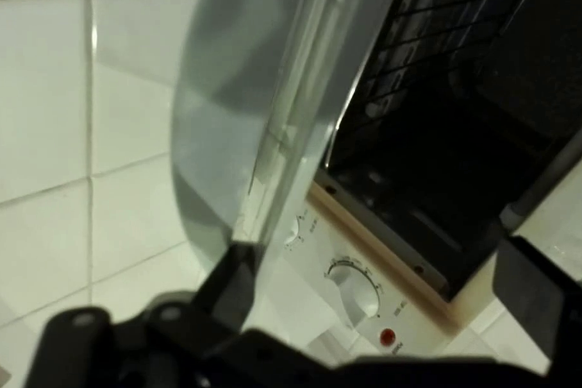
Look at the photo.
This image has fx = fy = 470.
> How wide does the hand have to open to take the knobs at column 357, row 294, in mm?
Maybe 22 mm.
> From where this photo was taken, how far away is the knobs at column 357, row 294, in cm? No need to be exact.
Maybe 30 cm.
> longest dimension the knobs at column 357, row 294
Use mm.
Roughly 40 mm.
